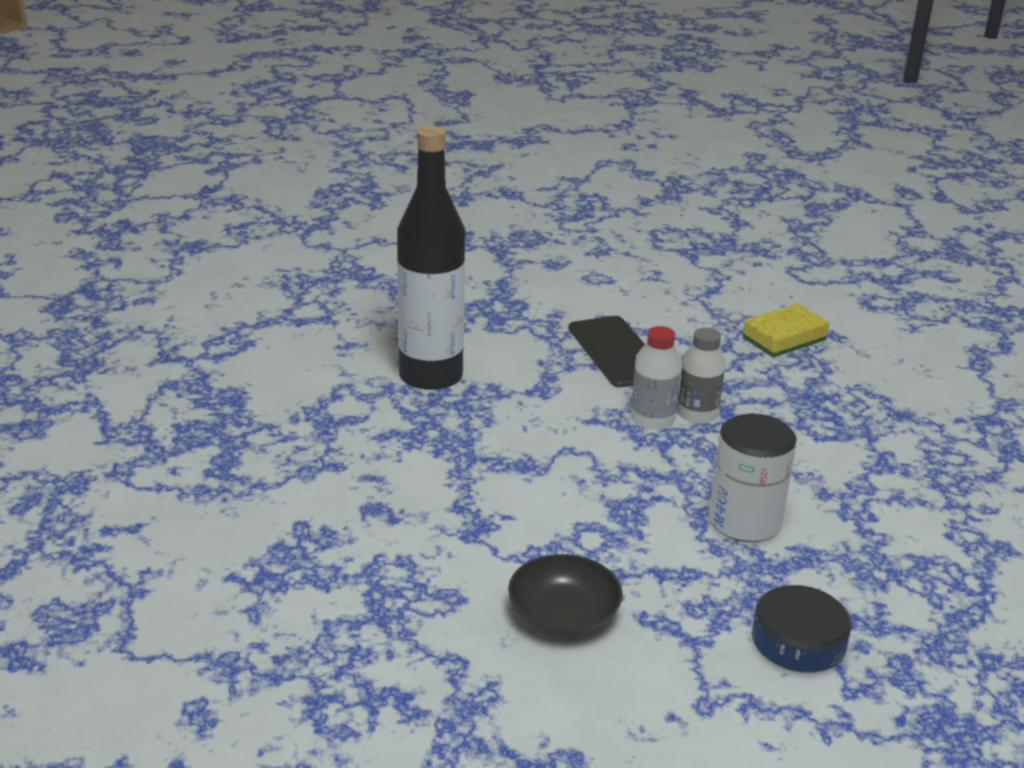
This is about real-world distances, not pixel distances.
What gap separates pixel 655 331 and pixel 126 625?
0.629 m

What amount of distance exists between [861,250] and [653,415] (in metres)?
0.582

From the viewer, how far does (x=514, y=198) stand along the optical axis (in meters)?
2.029

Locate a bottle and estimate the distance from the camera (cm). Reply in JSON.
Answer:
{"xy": [431, 275], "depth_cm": 148.4}

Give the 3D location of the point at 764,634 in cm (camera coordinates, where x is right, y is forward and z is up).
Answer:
(22.2, 118.8, -22.0)

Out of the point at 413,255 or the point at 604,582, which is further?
the point at 413,255

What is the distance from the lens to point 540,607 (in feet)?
4.077

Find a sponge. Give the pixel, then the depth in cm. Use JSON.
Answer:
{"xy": [785, 330], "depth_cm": 165.5}

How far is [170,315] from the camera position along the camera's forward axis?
1.692m

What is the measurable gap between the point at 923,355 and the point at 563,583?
647mm

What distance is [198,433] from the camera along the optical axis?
147.2 cm

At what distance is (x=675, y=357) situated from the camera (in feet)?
4.835

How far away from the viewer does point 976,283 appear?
183.9cm

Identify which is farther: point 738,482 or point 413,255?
point 413,255

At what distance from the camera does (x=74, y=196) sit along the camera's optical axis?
198.4 cm

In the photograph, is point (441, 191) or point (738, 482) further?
point (441, 191)

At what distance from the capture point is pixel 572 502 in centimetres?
138.8

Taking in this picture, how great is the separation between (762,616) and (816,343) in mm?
572

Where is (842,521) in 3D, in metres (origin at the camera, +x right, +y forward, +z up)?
(0.336, 1.375, -0.140)
